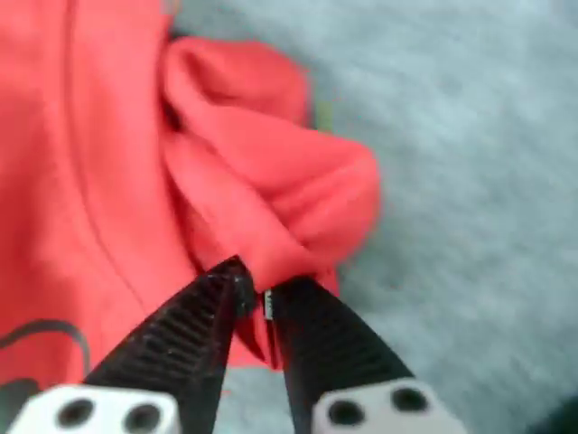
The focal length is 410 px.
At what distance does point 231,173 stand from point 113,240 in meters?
0.046

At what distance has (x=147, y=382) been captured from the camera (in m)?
0.081

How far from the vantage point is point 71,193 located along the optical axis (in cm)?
12.7

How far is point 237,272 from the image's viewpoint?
4.67 inches

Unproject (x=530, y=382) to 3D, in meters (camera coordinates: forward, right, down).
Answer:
(0.157, 0.095, 0.065)

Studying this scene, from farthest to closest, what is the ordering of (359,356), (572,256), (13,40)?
(572,256), (13,40), (359,356)

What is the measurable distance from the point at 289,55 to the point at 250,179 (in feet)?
0.116

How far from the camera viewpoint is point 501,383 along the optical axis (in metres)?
0.158

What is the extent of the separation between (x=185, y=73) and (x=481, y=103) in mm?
83

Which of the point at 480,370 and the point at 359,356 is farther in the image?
the point at 480,370

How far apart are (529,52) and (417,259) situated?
0.224 feet

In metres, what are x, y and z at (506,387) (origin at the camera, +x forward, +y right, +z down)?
(0.159, 0.086, 0.068)

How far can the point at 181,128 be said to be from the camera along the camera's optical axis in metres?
0.118

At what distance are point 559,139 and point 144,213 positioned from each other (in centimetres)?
12.6

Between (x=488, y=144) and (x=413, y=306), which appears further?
(x=413, y=306)

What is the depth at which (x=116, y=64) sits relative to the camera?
0.364 ft

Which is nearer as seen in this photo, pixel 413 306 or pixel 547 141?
pixel 547 141

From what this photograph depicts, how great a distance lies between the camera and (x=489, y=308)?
145 mm

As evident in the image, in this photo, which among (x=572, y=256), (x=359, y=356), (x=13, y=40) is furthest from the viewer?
(x=572, y=256)

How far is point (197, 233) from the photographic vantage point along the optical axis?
5.05 inches

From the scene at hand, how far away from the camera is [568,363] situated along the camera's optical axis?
154mm

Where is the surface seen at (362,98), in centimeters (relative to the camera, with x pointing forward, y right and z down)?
(11.7, 2.2, -3.2)

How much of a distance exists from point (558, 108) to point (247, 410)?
6.05 inches
